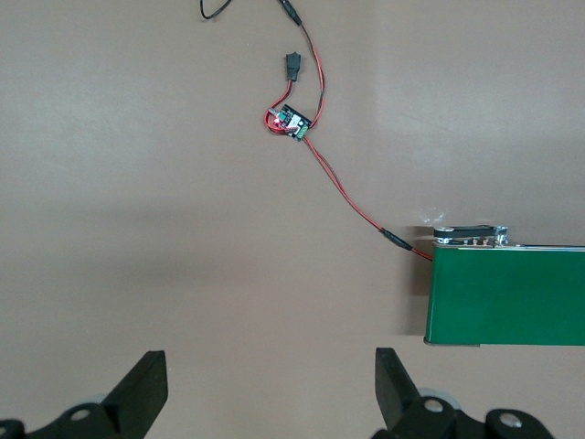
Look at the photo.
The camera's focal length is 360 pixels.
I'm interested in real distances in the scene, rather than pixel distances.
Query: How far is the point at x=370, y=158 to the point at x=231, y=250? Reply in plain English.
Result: The actual distance between the point at x=370, y=158 and the point at x=231, y=250 is close to 26.5 centimeters.
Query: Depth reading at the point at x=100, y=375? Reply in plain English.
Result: The distance from the camera to the point at x=100, y=375 is 61.5 centimeters.
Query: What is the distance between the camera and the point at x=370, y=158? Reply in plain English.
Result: The point at x=370, y=158 has a depth from the camera of 55.3 centimeters.
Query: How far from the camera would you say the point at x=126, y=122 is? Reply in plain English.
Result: The point at x=126, y=122 appears at a camera distance of 54.0 centimeters.
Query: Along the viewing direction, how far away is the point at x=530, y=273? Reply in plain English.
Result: The point at x=530, y=273 is at a depth of 51.2 centimeters.
